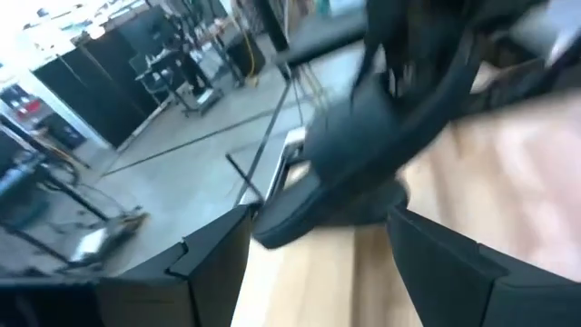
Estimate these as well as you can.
**Question:** Please identify which of the point at (213, 18) and the point at (153, 195) is nearest the camera.
1. the point at (153, 195) 2. the point at (213, 18)
**Answer:** 1

**Question:** Which is nearer to us in this shot, the point at (8, 179) or the point at (75, 64)?
1. the point at (8, 179) 2. the point at (75, 64)
**Answer:** 1

**Question:** How do the point at (197, 185) and the point at (41, 91) compare, which is closer to the camera?
1. the point at (197, 185) 2. the point at (41, 91)
**Answer:** 1

**Question:** If you stretched a string from the point at (41, 91) straight to the point at (197, 185), how long would it be?
1. 5.31 metres 2. 1.51 metres 3. 3.49 metres 4. 2.29 metres
**Answer:** 3

